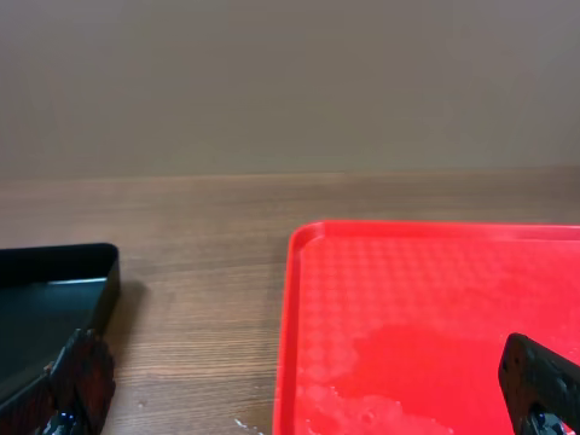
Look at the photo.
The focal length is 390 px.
Measured from the camera, the black tray at (3,301) is 0.364 metres away.
From the viewpoint of this photo, pixel (110,83) is 0.544 metres away.
Between pixel (330,126) and pixel (212,337), the object deeper in the scene is pixel (330,126).
Comparing how far pixel (241,336) and pixel (538,216) are from the camera, the farther is pixel (538,216).
